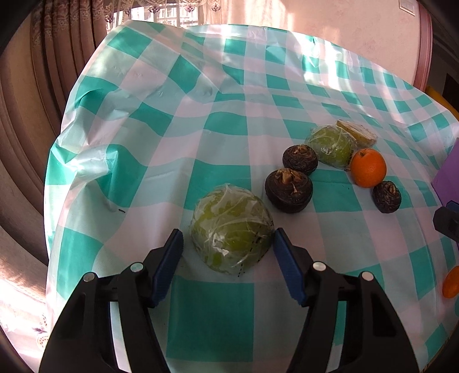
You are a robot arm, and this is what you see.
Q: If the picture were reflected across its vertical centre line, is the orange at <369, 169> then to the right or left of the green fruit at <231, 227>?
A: left
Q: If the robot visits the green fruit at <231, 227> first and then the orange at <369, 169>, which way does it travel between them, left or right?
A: right
